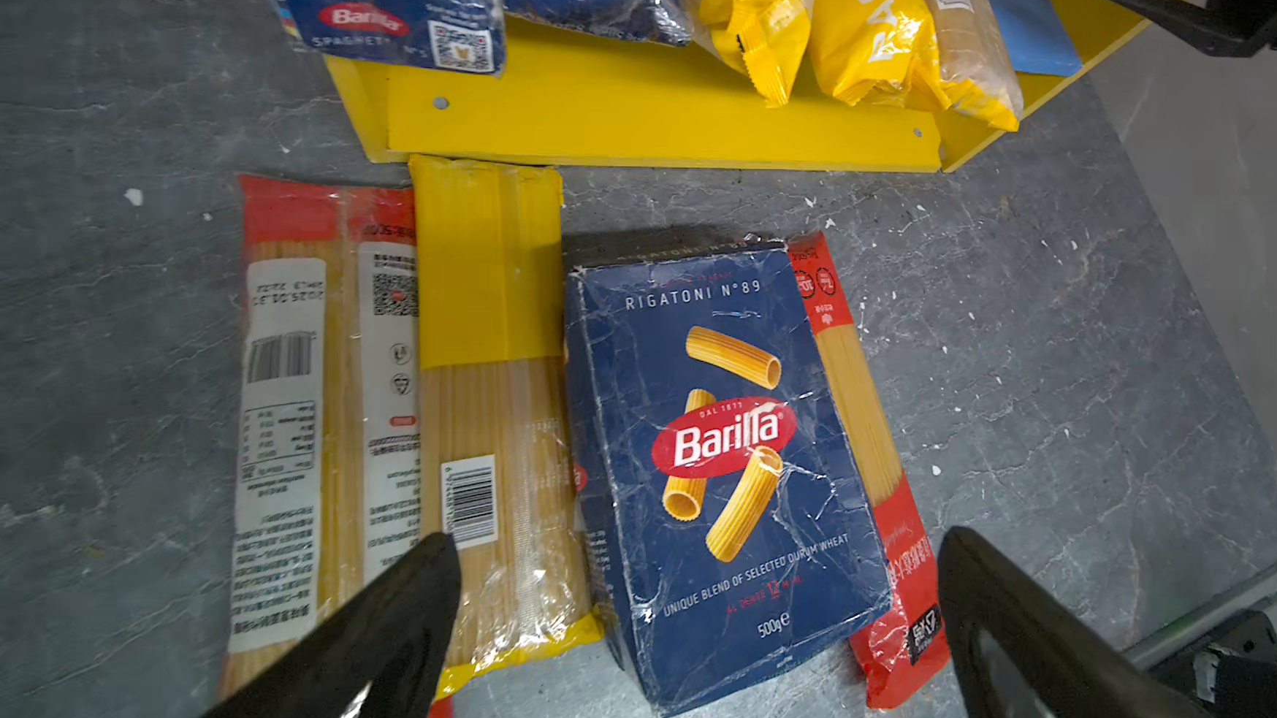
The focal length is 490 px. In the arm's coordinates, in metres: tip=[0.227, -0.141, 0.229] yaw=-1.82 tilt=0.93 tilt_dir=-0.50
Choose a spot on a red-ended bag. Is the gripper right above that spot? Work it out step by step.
Red-ended bag: pixel (305, 399)
Where the gripper would land: (587, 546)
Offset right in the picture ≈ -0.137 m
Offset up in the picture ≈ 0.062 m
Picture right, in the arm's axes = (cos(yaw), sin(yaw)) = (cos(-1.82), sin(-1.82)) = (-0.247, -0.969)
Picture up, in the arm's axes = (-sin(yaw), cos(yaw)) = (0.969, -0.247)
Move = offset right × picture right + offset up × picture up = -0.137 × (-0.247, -0.969) + 0.062 × (0.969, -0.247) = (0.094, 0.117) m
New position = tip + move = (0.227, -0.141) + (0.094, 0.117) = (0.321, -0.024) m
Length of the move = √(0.094² + 0.117²) = 0.150 m
Lined up (within 0.02 m)? 0.150 ≥ 0.02, so no
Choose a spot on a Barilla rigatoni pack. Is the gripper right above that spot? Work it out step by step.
Barilla rigatoni pack: pixel (721, 446)
Where the gripper would land: (587, 546)
Offset right in the picture ≈ 0.067 m
Offset up in the picture ≈ 0.045 m
Picture right, in the arm's axes = (cos(yaw), sin(yaw)) = (cos(-1.82), sin(-1.82)) = (-0.247, -0.969)
Picture up, in the arm's axes = (-sin(yaw), cos(yaw)) = (0.969, -0.247)
Move = offset right × picture right + offset up × picture up = 0.067 × (-0.247, -0.969) + 0.045 × (0.969, -0.247) = (0.027, -0.076) m
New position = tip + move = (0.227, -0.141) + (0.027, -0.076) = (0.254, -0.217) m
Length of the move = √(0.027² + (-0.076)²) = 0.081 m
Lined up (within 0.02 m)? 0.081 ≥ 0.02, so no
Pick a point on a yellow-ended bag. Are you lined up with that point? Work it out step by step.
Yellow-ended bag: pixel (494, 362)
Where the gripper would land: (587, 546)
Offset right in the picture ≈ -0.055 m
Offset up in the picture ≈ 0.087 m
Picture right, in the arm's axes = (cos(yaw), sin(yaw)) = (cos(-1.82), sin(-1.82)) = (-0.247, -0.969)
Picture up, in the arm's axes = (-sin(yaw), cos(yaw)) = (0.969, -0.247)
Move = offset right × picture right + offset up × picture up = -0.055 × (-0.247, -0.969) + 0.087 × (0.969, -0.247) = (0.098, 0.032) m
New position = tip + move = (0.227, -0.141) + (0.098, 0.032) = (0.325, -0.109) m
Length of the move = √(0.098² + 0.032²) = 0.103 m
Lined up (within 0.02 m)? 0.103 ≥ 0.02, so no
